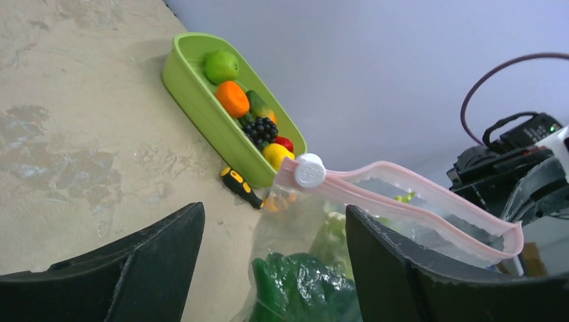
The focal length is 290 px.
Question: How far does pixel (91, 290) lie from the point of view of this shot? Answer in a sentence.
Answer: Looking through the camera, pixel (91, 290) is about 6.2 cm away.

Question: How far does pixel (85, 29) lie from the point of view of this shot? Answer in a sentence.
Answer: Looking through the camera, pixel (85, 29) is about 45.7 cm away.

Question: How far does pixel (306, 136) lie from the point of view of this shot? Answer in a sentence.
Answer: Looking through the camera, pixel (306, 136) is about 91.1 cm away.

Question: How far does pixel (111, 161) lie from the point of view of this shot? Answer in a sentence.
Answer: Looking through the camera, pixel (111, 161) is about 36.5 cm away.

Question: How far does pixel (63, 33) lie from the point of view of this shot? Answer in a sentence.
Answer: Looking through the camera, pixel (63, 33) is about 41.6 cm away.

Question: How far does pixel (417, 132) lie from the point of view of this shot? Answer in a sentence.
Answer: Looking through the camera, pixel (417, 132) is about 85.5 cm away.

